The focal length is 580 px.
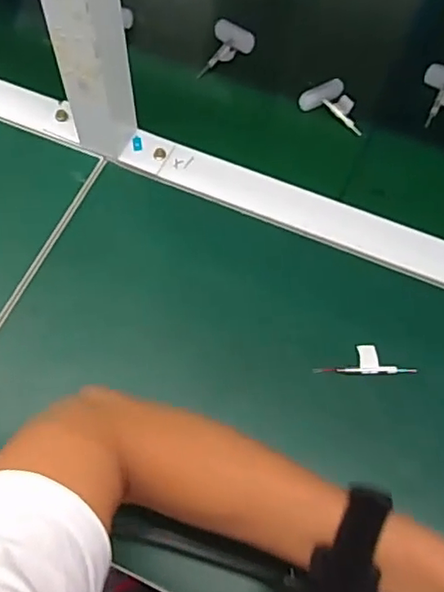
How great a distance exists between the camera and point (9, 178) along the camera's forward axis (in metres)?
0.498

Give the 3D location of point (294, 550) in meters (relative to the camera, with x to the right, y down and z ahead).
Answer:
(0.037, 0.135, 0.302)

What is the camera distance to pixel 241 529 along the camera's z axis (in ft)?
1.015

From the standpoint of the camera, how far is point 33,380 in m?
0.449

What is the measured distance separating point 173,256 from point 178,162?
82mm

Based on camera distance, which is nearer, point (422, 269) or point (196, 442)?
point (196, 442)

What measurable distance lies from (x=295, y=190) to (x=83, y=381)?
0.241m

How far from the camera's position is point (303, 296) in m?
0.500

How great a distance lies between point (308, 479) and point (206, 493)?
0.055m

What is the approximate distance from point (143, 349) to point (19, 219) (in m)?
0.150

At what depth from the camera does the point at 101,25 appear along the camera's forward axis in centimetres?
40.5

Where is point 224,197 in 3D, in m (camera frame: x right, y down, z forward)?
(0.000, -0.082, 0.507)

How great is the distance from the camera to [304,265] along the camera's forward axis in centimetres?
49.8

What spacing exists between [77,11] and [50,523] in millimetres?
322

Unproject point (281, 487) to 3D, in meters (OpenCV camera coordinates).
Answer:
(0.030, 0.102, 0.303)

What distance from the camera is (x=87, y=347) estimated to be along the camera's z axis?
474 millimetres

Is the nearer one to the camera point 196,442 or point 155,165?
point 196,442

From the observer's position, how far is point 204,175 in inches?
20.09

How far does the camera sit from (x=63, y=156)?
508 millimetres

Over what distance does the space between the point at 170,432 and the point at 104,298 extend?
0.201 m
